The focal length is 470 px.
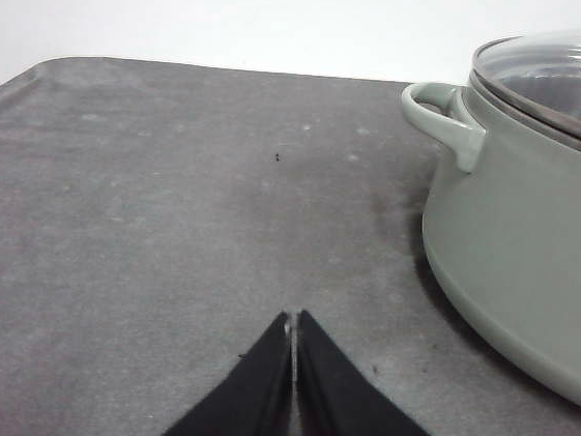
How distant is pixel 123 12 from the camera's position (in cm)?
67.8

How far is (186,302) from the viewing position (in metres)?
0.30

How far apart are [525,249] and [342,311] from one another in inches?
4.65

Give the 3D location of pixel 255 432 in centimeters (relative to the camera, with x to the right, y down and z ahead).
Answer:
(-0.5, 3.3, 7.4)

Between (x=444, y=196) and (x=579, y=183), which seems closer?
(x=579, y=183)

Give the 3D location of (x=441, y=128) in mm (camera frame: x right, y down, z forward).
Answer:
(79, -46, 243)

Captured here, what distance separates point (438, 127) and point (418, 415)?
14.8cm

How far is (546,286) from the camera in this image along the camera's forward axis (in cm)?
21.5

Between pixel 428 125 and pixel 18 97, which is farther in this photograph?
pixel 18 97

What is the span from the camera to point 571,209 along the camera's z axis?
198 millimetres

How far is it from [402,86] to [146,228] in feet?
1.60

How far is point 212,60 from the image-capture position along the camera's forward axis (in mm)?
713

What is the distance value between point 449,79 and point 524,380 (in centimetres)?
56.3

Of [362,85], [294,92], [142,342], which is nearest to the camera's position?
[142,342]

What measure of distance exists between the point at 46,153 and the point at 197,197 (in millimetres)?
164

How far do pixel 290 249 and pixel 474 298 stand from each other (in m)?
0.14

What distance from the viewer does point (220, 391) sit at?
0.09 meters

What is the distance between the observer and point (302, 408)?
10.5 cm

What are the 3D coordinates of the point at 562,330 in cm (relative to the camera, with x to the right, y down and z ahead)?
(12.5, 5.2, 21.5)

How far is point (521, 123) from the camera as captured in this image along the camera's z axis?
0.704 ft

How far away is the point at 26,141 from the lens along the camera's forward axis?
1.537 feet

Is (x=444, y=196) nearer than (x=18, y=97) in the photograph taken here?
Yes

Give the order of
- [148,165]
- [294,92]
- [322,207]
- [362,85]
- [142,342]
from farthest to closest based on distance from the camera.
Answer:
[362,85]
[294,92]
[148,165]
[322,207]
[142,342]
